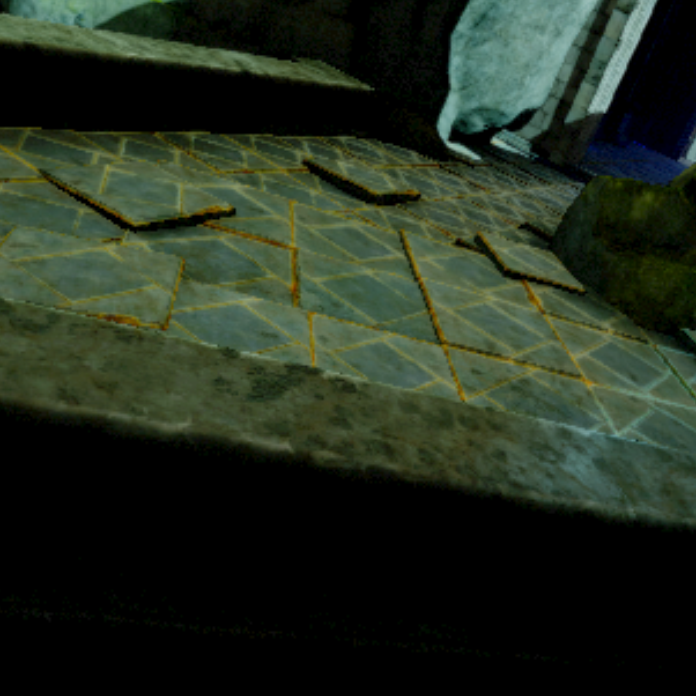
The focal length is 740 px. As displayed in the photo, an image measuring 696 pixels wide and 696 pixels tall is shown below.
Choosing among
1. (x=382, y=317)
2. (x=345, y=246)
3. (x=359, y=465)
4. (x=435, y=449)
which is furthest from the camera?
(x=345, y=246)

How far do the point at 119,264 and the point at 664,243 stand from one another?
628cm

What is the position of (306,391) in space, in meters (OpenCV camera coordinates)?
(-0.16, 0.21, 3.29)

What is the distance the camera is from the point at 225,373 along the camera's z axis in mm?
3228

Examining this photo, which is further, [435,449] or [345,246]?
[345,246]

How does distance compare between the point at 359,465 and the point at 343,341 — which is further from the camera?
the point at 343,341

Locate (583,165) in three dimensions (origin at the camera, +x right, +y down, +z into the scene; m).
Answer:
(5.06, -3.83, 15.49)

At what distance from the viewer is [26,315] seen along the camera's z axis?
3.17 m

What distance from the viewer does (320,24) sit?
425 inches

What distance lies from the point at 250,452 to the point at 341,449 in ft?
1.18

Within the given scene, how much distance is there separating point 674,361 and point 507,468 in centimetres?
457

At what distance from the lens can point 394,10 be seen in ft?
37.9

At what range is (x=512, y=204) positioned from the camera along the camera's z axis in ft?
35.9

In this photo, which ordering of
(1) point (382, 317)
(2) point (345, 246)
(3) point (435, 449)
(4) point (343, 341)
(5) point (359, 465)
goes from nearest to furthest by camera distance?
1. (5) point (359, 465)
2. (3) point (435, 449)
3. (4) point (343, 341)
4. (1) point (382, 317)
5. (2) point (345, 246)

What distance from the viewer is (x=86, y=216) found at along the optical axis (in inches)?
234

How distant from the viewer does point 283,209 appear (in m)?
7.26

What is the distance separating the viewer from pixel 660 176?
60.8 ft

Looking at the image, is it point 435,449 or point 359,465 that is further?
point 435,449

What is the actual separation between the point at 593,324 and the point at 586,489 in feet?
13.8

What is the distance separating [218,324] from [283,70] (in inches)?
218

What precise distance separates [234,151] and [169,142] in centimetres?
71

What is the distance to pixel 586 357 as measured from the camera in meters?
6.42

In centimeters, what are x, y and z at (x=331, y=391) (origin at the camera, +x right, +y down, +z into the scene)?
(-5, 21, 335)
